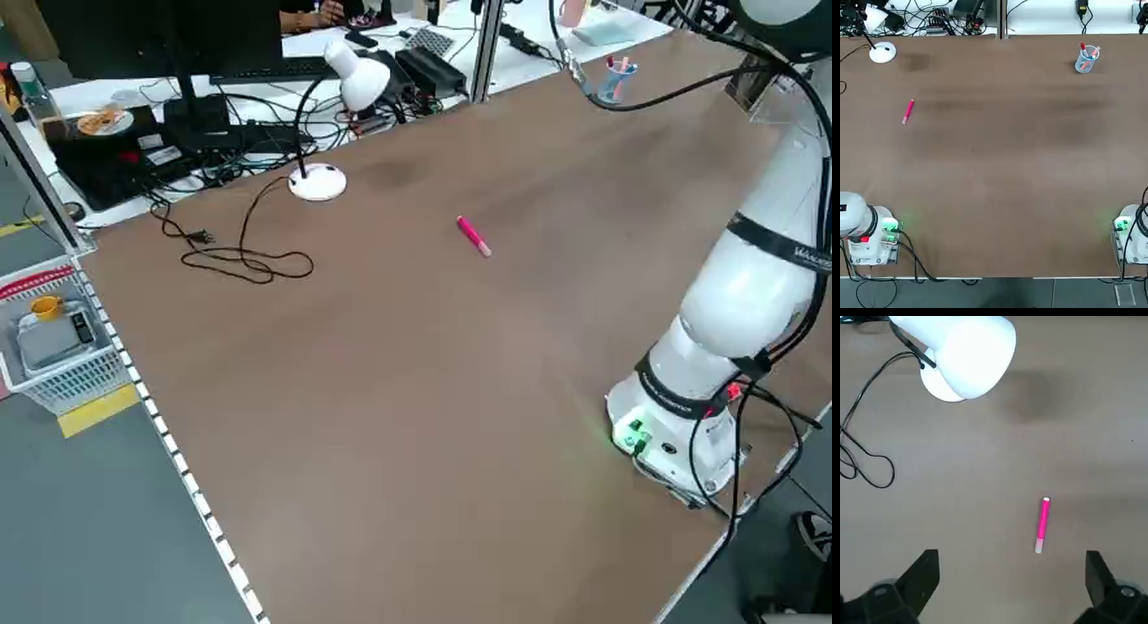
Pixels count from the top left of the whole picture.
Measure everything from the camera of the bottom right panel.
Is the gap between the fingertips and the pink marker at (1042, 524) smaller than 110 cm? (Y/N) Y
